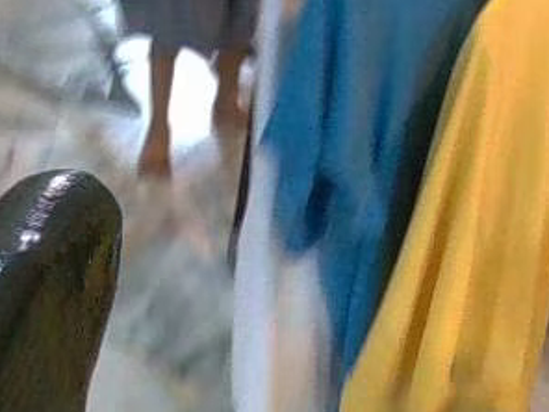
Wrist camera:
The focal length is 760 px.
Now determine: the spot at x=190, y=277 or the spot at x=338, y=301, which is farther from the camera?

spot at x=190, y=277

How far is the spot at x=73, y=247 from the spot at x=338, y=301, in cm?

51.9

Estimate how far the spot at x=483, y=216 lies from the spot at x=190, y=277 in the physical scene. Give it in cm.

72.3

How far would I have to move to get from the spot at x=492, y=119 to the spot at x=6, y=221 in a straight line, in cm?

45.1

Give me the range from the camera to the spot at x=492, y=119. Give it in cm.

49.6

